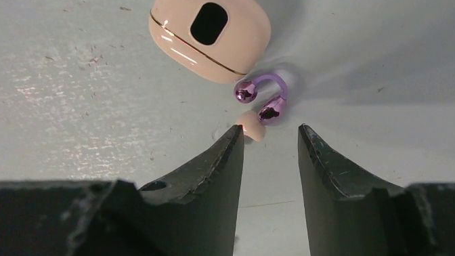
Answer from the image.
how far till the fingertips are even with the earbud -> 1.1 centimeters
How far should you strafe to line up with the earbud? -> Left: 0.9 centimeters
